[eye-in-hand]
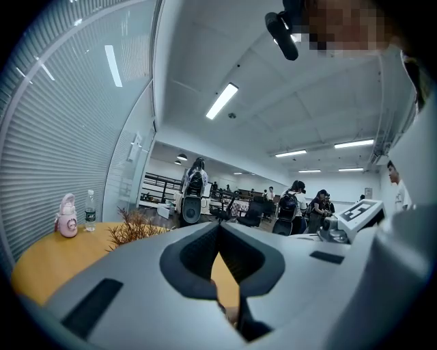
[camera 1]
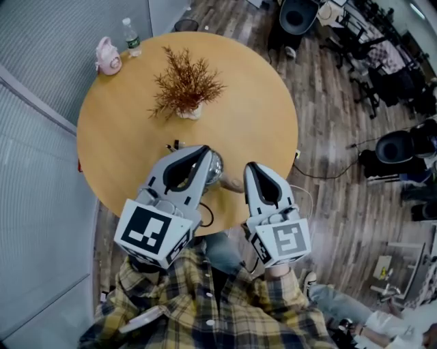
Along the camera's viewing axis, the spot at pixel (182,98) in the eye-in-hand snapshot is 2.80 meters out.
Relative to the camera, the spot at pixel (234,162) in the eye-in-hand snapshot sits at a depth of 4.47 meters.
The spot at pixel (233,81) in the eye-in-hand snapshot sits 2.11 meters from the camera.
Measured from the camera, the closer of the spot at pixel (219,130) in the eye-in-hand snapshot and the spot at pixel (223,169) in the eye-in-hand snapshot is the spot at pixel (219,130) in the eye-in-hand snapshot.
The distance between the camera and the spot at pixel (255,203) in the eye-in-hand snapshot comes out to 2.87 meters.
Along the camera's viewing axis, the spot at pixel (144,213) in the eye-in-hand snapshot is 2.38 meters out.
